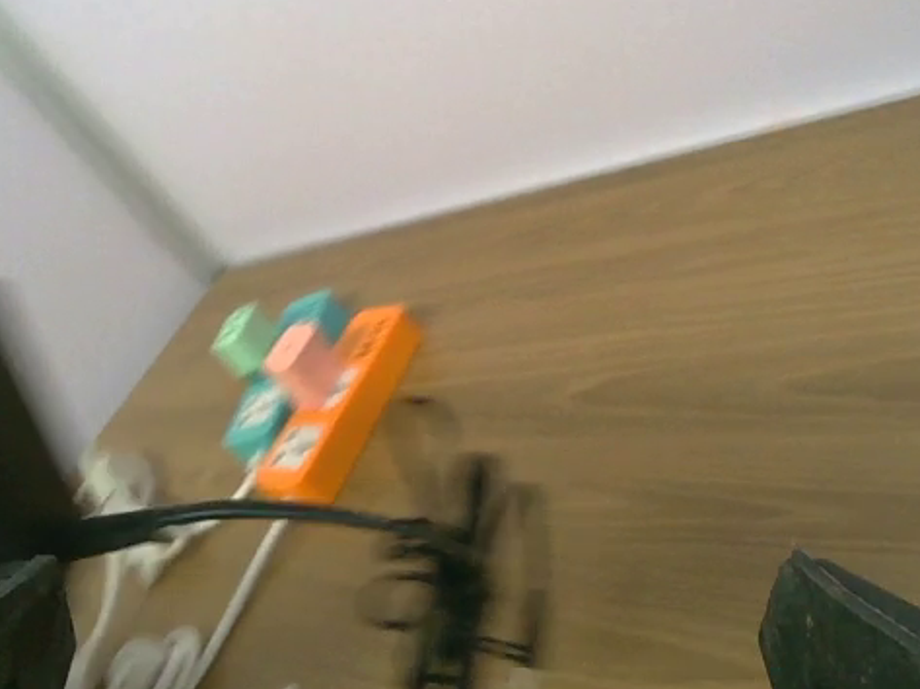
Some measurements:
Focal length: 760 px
Which side of the orange power strip is its far side from the gripper, right or left, as the camera sees it? left
Which way should the camera turn, left or right, for the orange power strip to still be visible after whatever is at the centre of the current view has left the frame? left
